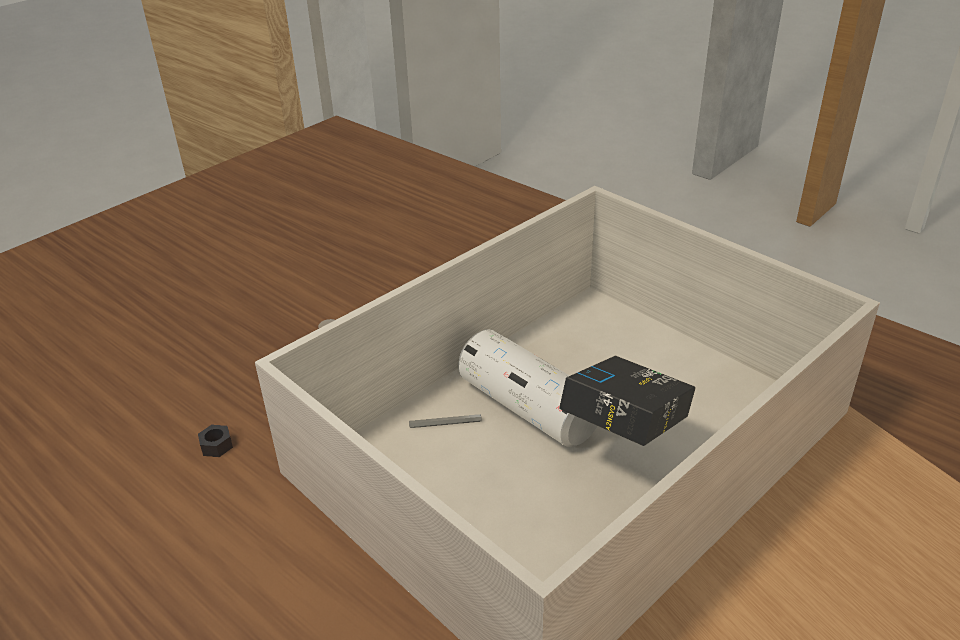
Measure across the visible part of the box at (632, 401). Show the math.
Actual size: about 9.8 cm
Opposite edges: (568, 377), (681, 420)
Size in pixels = sqrt((681 - 568)^2 + (420 - 377)^2) = 121 px
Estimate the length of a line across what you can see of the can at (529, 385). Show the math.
Actual size: about 13.8 cm
Opposite edges: (466, 344), (594, 428)
Size in pixels = sqrt((594 - 466)^2 + (428 - 344)^2) = 153 px
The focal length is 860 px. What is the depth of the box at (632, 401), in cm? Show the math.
Distance from the camera = focal length * actual size / size in pixels = 860 * 9.8 / 121 = 69.7 cm
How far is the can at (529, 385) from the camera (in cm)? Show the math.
Distance from the camera = focal length * actual size / size in pixels = 860 * 13.8 / 153 = 77.6 cm
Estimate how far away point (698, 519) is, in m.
0.605
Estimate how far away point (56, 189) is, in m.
2.595
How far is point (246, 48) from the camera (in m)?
1.560
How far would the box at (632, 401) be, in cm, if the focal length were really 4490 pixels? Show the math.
Distance from the camera = focal length * actual size / size in pixels = 4490 * 9.8 / 121 = 363.7 cm
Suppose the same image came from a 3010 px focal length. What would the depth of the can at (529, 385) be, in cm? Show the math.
Distance from the camera = focal length * actual size / size in pixels = 3010 * 13.8 / 153 = 271.5 cm
